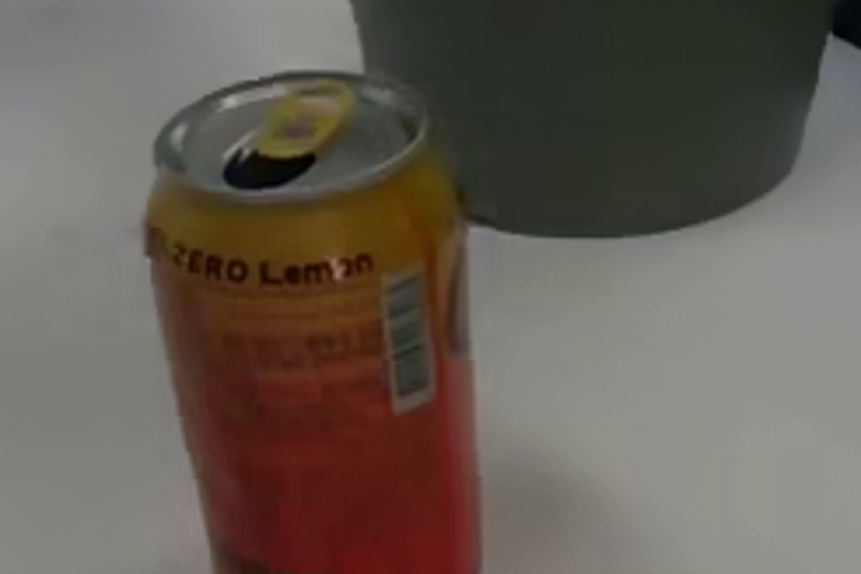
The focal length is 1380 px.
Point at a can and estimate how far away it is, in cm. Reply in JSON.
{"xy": [316, 369], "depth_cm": 26.5}
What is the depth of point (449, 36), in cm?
44.3
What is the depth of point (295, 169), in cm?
26.1
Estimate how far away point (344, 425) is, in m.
0.27
